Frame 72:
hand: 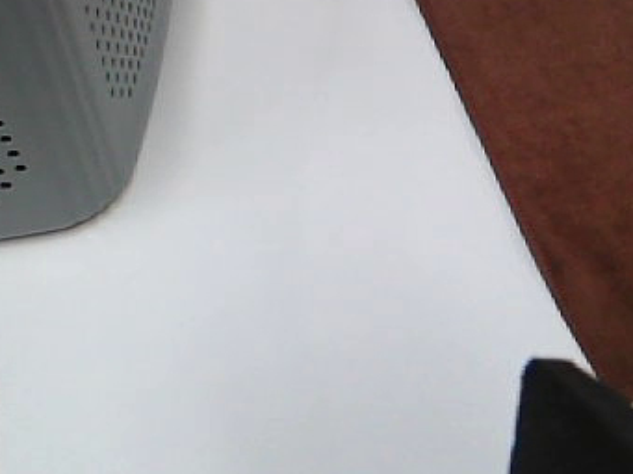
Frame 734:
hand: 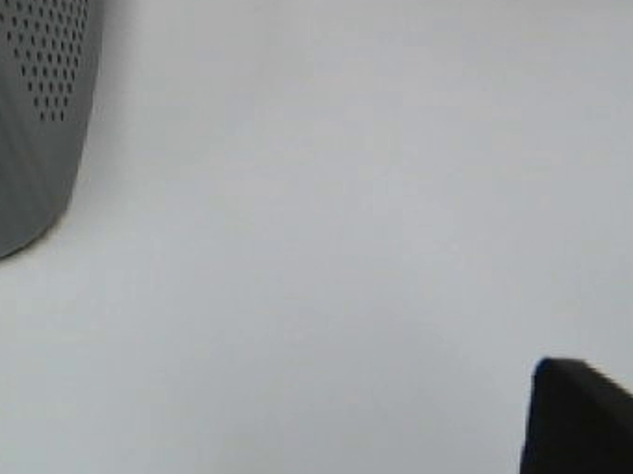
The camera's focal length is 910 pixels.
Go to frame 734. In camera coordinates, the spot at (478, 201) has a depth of 15.0 inches.
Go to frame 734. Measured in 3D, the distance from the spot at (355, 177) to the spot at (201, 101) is 3.4 inches.
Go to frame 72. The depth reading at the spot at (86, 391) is 13.6 inches.
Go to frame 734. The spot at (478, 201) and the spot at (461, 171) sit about 0.7 inches from each other.
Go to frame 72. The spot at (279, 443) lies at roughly 12.9 inches from the camera.
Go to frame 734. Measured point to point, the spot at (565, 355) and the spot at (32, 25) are 9.3 inches apart.
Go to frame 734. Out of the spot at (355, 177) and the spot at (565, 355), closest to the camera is the spot at (565, 355).
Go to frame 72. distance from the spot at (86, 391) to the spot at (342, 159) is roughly 5.7 inches
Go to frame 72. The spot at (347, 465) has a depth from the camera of 12.6 inches.
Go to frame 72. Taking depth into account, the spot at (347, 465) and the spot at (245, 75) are 7.7 inches apart.
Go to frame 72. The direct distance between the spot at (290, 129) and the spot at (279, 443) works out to 5.7 inches.
